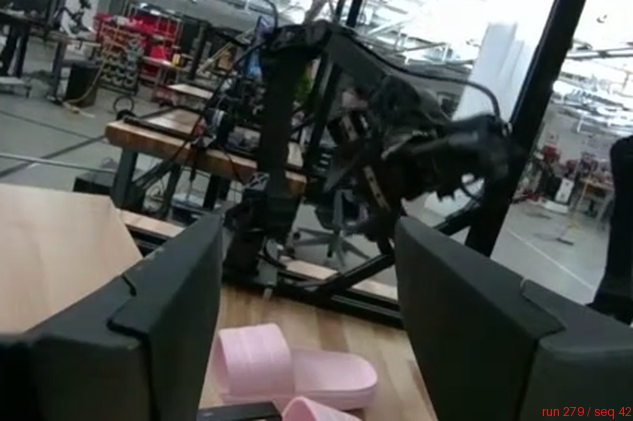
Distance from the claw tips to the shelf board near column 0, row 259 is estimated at 36 cm.
